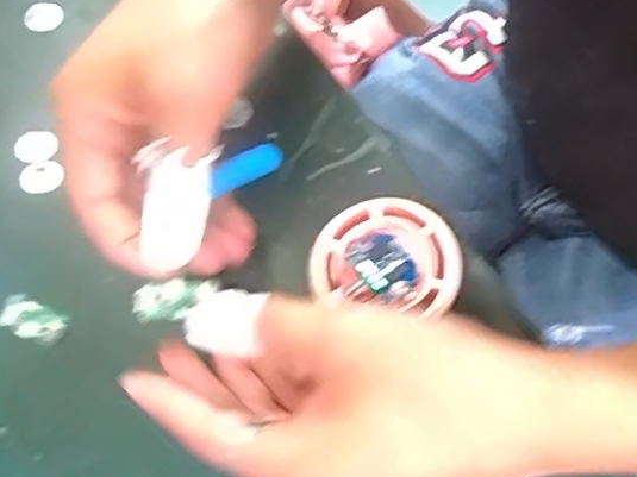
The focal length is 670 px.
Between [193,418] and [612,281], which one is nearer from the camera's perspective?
[193,418]

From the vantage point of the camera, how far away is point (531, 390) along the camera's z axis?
0.21 meters

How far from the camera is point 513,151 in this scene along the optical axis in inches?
17.50

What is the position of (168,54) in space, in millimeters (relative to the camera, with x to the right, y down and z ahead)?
(-55, -68, 252)

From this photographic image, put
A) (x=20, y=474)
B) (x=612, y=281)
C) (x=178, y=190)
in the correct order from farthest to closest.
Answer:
1. (x=612, y=281)
2. (x=20, y=474)
3. (x=178, y=190)

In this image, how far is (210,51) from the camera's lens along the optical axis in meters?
0.26

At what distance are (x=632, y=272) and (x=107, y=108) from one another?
1.045 ft

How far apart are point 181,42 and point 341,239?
0.10 metres

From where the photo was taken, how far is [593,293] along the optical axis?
0.42 m

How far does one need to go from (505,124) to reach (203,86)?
0.26 m

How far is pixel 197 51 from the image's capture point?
0.829 feet

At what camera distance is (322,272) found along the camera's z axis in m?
0.27

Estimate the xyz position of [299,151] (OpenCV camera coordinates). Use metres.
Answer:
(-0.009, -0.043, 0.335)

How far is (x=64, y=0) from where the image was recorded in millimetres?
375

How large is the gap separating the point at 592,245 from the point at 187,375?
279 mm

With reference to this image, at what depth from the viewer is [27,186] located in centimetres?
34.9

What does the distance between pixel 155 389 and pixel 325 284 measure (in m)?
0.08

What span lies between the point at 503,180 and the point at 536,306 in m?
0.09

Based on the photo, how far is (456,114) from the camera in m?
0.45

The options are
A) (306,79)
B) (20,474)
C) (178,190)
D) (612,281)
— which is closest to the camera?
(178,190)

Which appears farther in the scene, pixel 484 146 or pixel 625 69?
pixel 484 146

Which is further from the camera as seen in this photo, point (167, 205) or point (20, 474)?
point (20, 474)

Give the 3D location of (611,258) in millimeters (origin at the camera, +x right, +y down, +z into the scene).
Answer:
(188, 13, 416)
